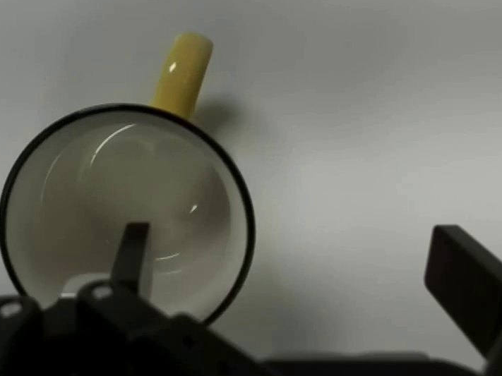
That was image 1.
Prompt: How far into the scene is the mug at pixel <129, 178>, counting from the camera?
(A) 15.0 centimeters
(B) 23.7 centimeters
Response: (B)

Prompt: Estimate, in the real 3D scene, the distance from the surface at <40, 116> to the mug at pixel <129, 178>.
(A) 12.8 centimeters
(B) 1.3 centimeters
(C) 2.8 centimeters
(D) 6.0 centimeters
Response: (D)

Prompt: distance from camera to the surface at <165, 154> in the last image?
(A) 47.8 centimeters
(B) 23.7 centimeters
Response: (B)

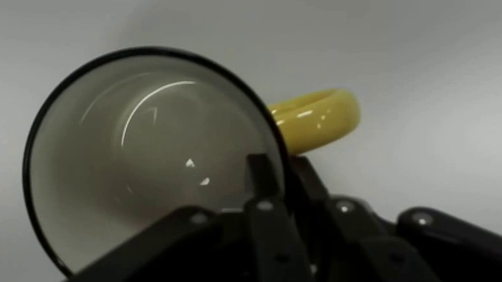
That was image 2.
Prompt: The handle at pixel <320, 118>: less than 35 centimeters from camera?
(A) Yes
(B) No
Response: (A)

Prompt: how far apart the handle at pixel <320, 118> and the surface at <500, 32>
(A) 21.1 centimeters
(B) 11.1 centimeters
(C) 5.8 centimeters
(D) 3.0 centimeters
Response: (B)

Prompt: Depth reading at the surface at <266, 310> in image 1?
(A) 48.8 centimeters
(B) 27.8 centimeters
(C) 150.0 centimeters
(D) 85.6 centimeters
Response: (B)

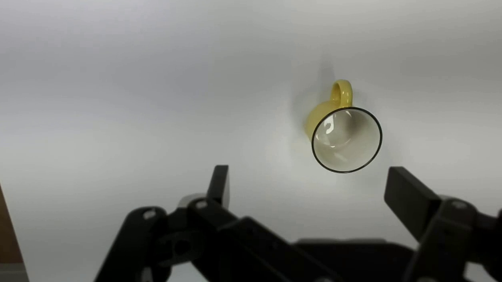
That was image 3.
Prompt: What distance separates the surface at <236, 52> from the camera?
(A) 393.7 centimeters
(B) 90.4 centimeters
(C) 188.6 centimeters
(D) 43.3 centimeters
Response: (D)

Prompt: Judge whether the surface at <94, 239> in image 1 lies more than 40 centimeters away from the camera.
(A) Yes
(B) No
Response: (B)

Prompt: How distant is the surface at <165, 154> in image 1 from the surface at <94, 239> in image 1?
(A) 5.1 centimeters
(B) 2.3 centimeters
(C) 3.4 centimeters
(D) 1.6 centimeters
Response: (A)

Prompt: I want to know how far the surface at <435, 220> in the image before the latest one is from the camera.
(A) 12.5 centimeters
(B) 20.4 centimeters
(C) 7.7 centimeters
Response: (A)

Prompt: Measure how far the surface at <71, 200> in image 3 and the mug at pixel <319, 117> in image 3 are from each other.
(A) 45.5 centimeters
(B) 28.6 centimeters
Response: (A)

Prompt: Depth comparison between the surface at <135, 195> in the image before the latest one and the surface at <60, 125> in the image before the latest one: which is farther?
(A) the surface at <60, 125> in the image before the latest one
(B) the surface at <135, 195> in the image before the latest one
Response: (B)

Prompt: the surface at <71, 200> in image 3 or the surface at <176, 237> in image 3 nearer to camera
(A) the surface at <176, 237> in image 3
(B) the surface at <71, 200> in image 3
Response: (A)

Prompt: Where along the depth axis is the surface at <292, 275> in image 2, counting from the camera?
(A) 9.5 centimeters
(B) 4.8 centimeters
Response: (A)

